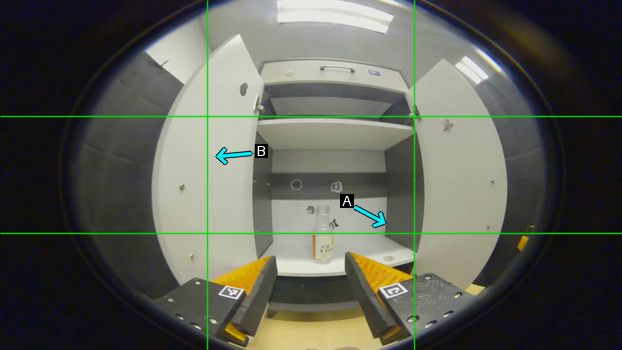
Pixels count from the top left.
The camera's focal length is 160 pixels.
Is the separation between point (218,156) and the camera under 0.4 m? yes
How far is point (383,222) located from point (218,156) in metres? approximately 0.705 m
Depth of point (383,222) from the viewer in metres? approximately 0.641 m
